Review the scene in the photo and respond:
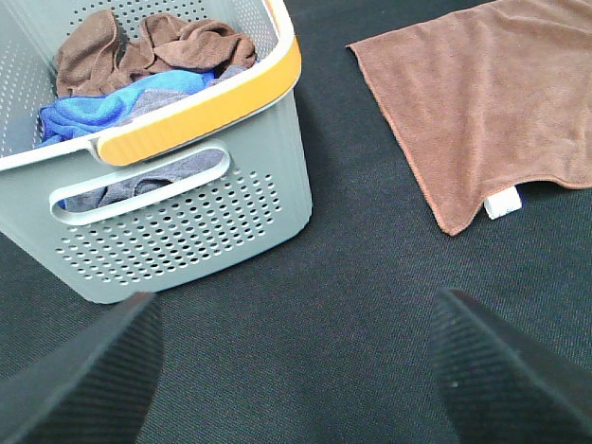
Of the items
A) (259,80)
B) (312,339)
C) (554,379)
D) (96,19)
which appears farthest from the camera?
(96,19)

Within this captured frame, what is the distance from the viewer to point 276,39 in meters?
0.344

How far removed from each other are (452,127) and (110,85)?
15.11 inches

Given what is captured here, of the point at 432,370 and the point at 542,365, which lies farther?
the point at 432,370

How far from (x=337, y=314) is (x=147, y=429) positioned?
0.169 m

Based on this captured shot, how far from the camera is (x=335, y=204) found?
457 millimetres

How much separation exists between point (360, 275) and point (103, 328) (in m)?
0.325

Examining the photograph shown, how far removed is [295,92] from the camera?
57.2cm

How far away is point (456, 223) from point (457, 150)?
3.65 inches

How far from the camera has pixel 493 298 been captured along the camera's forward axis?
37.5 centimetres

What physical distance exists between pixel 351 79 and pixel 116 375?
525 millimetres

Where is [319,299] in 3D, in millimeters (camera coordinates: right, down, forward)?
(20, 66, 400)

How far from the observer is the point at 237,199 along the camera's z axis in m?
0.361

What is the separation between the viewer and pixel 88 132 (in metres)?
0.463

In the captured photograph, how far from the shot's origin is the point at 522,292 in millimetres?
374

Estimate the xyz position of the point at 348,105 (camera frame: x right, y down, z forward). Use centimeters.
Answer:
(6.1, -13.6, 54.1)

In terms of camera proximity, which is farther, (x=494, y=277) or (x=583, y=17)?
(x=583, y=17)

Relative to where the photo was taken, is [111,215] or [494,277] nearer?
[111,215]

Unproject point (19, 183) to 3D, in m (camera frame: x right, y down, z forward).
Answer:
(-0.170, -0.024, 0.289)

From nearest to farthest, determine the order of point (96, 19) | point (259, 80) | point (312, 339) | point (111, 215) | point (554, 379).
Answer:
point (554, 379)
point (259, 80)
point (111, 215)
point (312, 339)
point (96, 19)

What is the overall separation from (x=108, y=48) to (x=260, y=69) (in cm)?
35.6

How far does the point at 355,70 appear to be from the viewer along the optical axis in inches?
22.70

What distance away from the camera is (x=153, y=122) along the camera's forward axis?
27.4 cm
